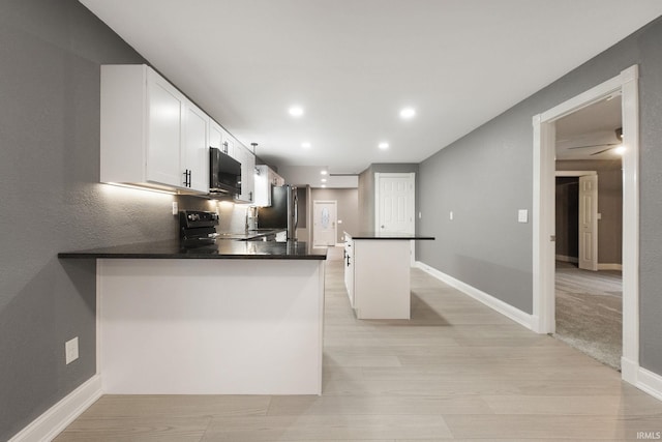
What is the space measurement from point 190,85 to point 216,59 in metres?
0.61

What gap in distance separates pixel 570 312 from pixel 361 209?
5.36 m

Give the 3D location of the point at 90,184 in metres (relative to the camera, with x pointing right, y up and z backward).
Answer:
(-1.43, 0.22, -1.73)

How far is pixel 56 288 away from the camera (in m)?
1.50

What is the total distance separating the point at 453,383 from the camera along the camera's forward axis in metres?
1.94

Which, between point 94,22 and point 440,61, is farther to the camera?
point 440,61

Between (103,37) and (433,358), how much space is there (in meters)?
3.22

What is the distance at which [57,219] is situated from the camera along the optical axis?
150 centimetres

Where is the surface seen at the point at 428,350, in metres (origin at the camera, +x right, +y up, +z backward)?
(0.82, -1.08, -2.43)

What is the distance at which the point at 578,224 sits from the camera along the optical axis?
6852mm

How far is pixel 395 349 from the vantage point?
2.46m

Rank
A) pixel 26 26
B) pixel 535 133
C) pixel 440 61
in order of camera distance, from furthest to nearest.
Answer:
pixel 535 133 > pixel 440 61 > pixel 26 26

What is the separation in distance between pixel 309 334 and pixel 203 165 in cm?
187

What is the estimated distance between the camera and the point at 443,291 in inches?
176

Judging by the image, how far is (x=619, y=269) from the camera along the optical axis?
6.11 meters

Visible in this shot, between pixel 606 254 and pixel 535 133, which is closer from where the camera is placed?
pixel 535 133

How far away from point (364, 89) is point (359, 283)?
2.00 meters

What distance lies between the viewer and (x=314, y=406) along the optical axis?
5.61 ft

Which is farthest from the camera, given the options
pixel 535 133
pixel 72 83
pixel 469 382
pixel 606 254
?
pixel 606 254

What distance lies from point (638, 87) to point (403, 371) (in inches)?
98.0

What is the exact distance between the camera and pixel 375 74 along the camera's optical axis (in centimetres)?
250

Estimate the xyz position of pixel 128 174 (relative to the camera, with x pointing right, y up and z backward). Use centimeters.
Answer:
(-126, 29, -180)
